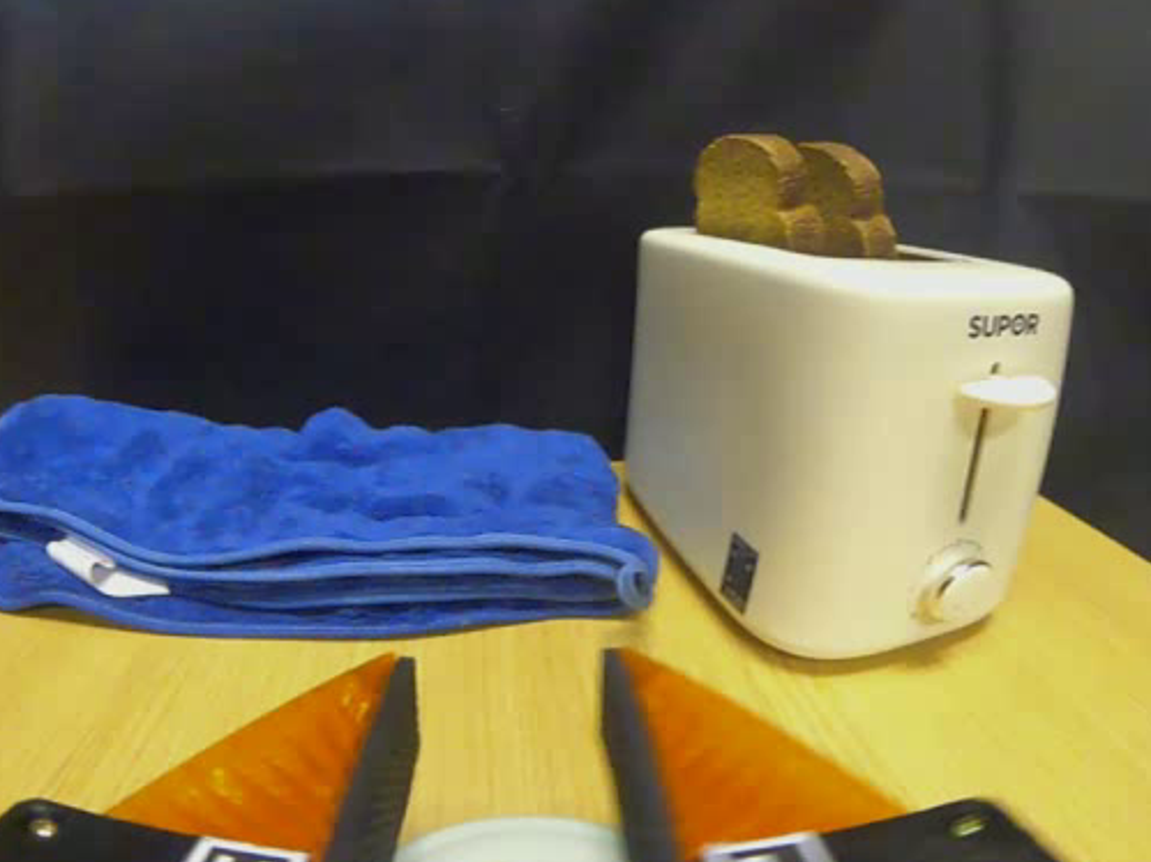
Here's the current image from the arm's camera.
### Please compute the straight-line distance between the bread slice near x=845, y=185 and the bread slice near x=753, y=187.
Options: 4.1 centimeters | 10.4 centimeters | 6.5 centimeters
4.1 centimeters

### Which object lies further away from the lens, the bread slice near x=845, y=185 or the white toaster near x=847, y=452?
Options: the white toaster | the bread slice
the bread slice

